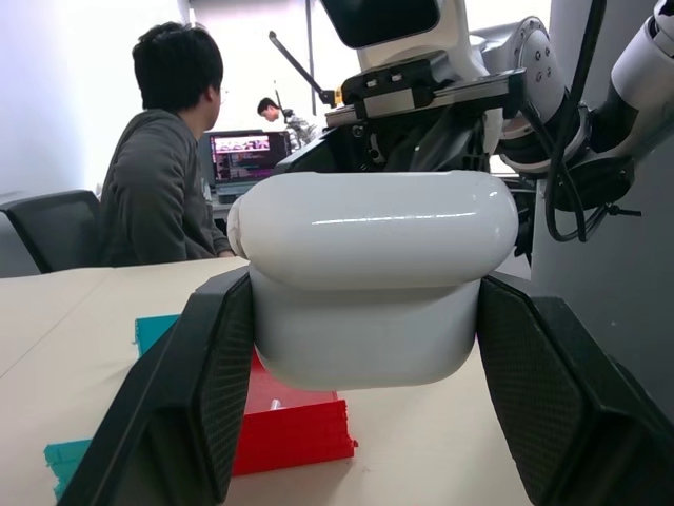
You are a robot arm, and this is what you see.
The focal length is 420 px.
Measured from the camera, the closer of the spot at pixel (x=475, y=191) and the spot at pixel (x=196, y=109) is the spot at pixel (x=475, y=191).
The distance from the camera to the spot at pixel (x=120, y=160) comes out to 0.84 m.
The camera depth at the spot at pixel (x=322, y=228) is 0.08 m.
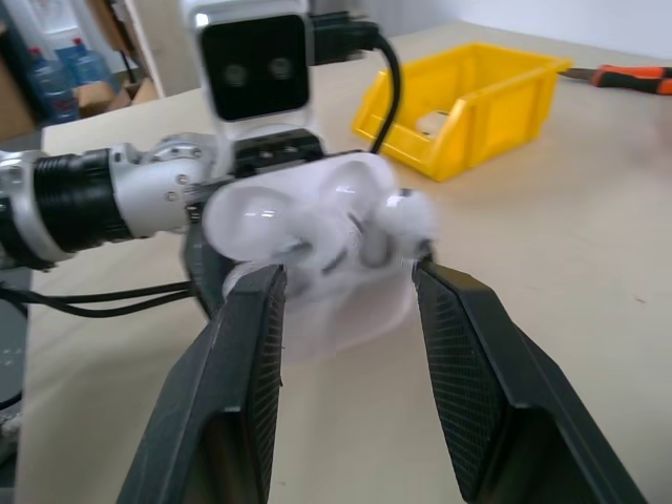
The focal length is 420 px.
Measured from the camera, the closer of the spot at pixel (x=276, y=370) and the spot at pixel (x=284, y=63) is the spot at pixel (x=276, y=370).
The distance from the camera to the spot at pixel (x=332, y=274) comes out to 0.12 m.
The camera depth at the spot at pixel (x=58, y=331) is 0.29 m.
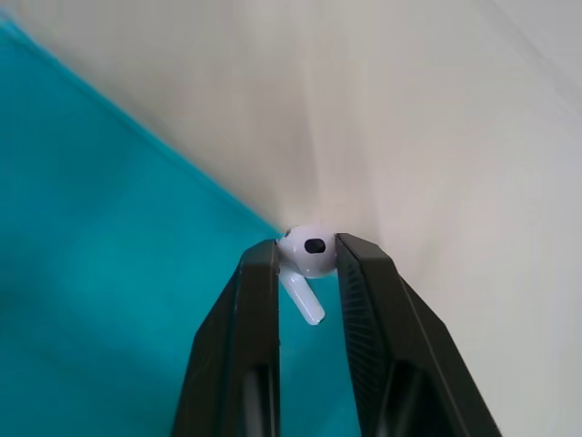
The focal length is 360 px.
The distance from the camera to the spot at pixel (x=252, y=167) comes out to 0.13 m.
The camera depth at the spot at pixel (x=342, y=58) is 0.14 m.
